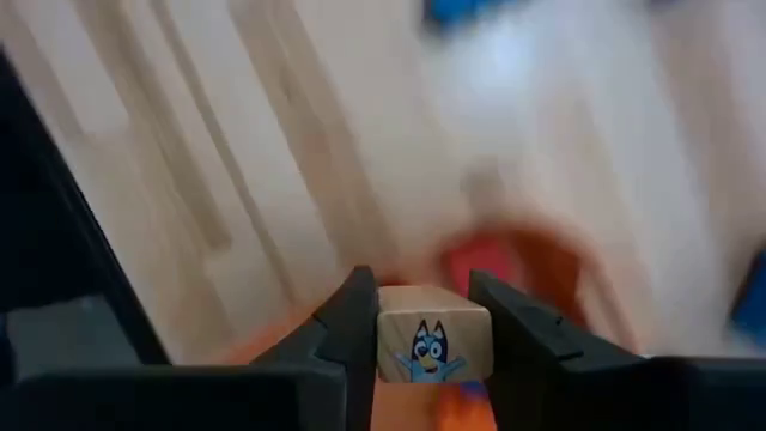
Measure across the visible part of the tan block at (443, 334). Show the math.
Physical size ≈ 2.5 cm
Endpoints: (378, 334), (491, 334)
Size in pixels = 491 - 378 = 113 px
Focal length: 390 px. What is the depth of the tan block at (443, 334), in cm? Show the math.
Distance from the camera = focal length × physical size / size in pixels = 390 × 2.5 / 113 = 8.6 cm
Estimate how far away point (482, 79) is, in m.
0.234
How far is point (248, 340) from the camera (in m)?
0.272
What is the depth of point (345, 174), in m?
0.248
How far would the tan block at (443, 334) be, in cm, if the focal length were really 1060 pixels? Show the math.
Distance from the camera = focal length × physical size / size in pixels = 1060 × 2.5 / 113 = 23.5 cm
